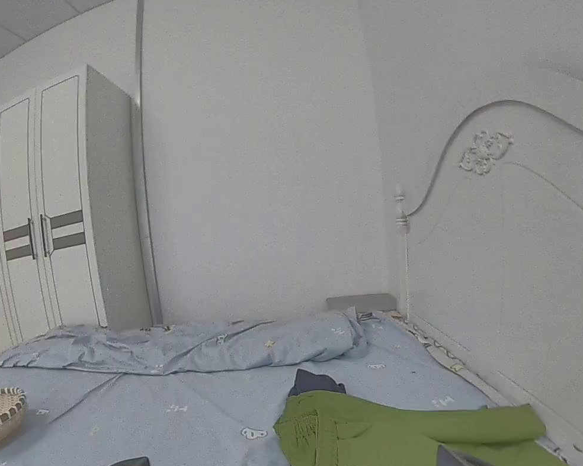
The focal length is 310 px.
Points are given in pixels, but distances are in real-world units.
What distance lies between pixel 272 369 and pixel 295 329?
18.7 cm

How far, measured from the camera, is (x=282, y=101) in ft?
6.45

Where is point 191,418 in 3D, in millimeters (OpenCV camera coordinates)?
(-225, 398, 572)

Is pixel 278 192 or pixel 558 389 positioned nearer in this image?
pixel 558 389

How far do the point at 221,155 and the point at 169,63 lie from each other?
0.80 metres

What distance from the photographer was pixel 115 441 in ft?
1.55

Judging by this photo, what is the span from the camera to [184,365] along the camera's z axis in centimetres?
85.3

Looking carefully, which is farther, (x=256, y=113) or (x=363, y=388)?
(x=256, y=113)

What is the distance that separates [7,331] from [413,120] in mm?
2554

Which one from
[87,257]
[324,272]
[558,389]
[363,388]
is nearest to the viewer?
[558,389]

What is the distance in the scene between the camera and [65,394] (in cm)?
68.5

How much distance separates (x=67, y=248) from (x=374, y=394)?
167.9 cm

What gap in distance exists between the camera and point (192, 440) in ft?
1.60

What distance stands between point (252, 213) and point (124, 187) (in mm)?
837

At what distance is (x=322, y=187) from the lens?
6.364ft

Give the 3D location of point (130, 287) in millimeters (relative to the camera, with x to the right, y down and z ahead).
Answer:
(-993, 299, 1731)

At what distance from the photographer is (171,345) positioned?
37.47 inches

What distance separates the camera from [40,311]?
1.46m

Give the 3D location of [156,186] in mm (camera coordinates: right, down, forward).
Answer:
(-887, -336, 1981)

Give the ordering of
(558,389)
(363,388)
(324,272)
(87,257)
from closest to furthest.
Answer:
(558,389) < (363,388) < (87,257) < (324,272)

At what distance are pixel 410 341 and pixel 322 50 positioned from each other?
1.87 m

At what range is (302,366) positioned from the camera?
83.4 cm
